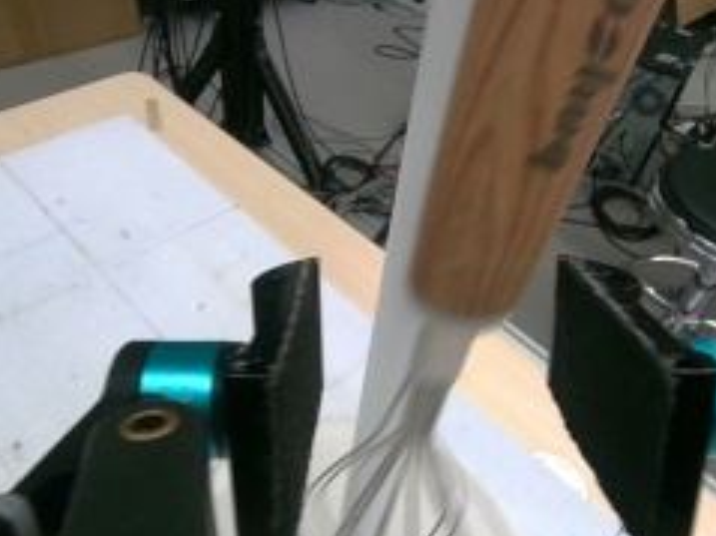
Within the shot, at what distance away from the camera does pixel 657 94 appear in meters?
1.60

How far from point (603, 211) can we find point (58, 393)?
156.6cm

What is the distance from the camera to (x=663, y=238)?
166.6 cm

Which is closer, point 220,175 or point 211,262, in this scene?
point 211,262

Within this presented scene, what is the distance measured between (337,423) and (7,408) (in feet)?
0.71

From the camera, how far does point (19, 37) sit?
1.91 meters

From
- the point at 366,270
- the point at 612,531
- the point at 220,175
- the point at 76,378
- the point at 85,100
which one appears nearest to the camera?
the point at 612,531

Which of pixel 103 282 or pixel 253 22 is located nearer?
pixel 103 282

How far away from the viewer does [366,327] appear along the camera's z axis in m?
0.50

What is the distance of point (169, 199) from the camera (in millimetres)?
591

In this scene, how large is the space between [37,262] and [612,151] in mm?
1574

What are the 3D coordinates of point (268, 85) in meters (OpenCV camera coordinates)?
(-0.214, -0.438, 1.578)

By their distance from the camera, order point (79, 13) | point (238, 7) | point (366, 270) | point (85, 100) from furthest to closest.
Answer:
point (79, 13)
point (238, 7)
point (85, 100)
point (366, 270)

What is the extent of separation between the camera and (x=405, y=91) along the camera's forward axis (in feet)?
6.90

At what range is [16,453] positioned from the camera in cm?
40.6

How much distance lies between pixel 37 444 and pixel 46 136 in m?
0.38

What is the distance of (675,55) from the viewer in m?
1.58

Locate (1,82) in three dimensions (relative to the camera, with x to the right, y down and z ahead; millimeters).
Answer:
(-1004, -523, 1860)

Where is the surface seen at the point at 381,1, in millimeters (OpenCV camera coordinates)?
(95, -1046, 2578)

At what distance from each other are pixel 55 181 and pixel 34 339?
0.613 feet

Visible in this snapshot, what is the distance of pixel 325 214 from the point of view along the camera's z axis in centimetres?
62.3

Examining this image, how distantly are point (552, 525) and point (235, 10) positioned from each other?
4.473 feet
